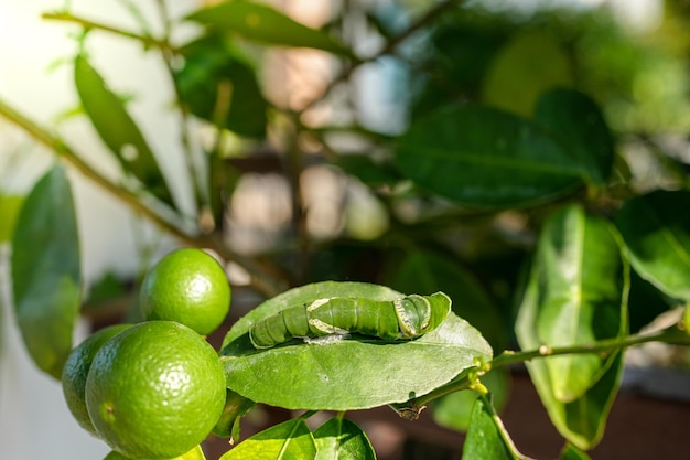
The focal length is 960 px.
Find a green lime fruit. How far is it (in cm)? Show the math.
Position in the image: (82, 371)
Edge pixels: (72, 414), (98, 330)
Span in the image = sqrt((98 - 72)^2 + (414 - 330)^2) = 88 px
Actual span ≈ 2.1 cm
Distance from the camera = focal length * actual span / span in the image = 960 * 2.1 / 88 = 22.9 cm
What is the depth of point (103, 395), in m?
0.201
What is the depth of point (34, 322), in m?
0.303
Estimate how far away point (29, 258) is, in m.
0.318
